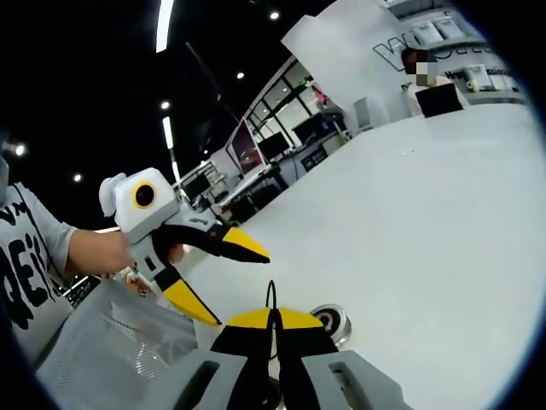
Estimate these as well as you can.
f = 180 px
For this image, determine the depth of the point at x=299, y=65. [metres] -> 2.437 metres
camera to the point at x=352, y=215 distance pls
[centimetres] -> 27.7 centimetres
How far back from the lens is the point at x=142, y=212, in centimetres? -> 15.1 centimetres
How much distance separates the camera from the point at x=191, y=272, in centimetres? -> 50.4 centimetres
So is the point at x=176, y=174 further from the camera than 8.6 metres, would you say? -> no
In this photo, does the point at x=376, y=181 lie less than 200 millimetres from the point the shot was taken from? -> no
